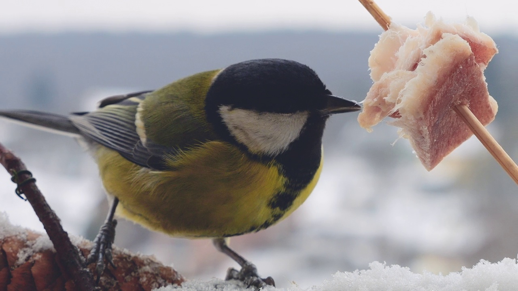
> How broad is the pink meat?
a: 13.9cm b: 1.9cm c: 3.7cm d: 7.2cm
c
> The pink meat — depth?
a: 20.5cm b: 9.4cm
a
